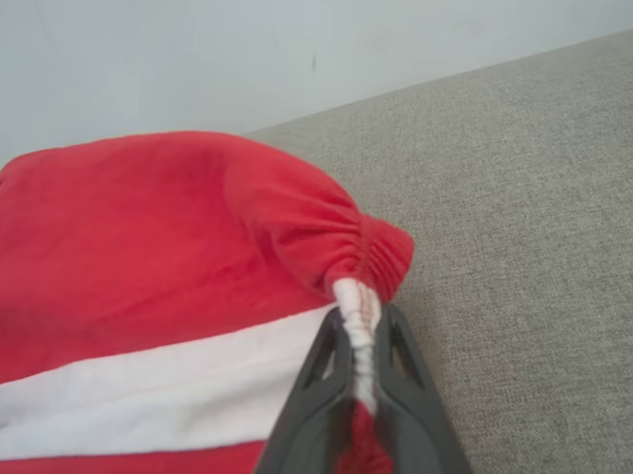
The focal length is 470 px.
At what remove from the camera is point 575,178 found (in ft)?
0.615

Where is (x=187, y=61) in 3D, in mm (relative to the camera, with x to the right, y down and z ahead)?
(-141, -193, 546)

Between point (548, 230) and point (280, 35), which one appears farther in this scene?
point (280, 35)

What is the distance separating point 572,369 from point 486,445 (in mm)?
35

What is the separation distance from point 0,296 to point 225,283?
0.250ft

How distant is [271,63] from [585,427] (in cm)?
49.8

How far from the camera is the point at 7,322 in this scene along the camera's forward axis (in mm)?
149

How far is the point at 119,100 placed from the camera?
58.3 cm

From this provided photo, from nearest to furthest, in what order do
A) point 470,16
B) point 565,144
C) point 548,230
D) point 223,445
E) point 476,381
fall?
point 223,445
point 476,381
point 548,230
point 565,144
point 470,16

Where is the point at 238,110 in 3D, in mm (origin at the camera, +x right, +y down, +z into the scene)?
(-90, -147, 571)

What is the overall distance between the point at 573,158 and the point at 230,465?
18.6 centimetres

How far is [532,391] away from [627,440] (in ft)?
0.090

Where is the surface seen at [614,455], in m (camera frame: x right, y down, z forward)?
(0.077, 0.057, 0.107)

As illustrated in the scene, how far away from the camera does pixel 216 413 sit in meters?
0.110

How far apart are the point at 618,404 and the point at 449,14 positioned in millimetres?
453

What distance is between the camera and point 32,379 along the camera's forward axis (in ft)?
0.470

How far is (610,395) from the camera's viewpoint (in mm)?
118

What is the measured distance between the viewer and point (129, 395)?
0.123 meters

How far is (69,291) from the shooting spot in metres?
0.142

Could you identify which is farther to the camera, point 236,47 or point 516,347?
point 236,47

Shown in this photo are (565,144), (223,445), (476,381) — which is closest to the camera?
(223,445)

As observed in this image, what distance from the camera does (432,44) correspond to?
493mm

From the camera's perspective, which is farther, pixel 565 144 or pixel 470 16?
pixel 470 16
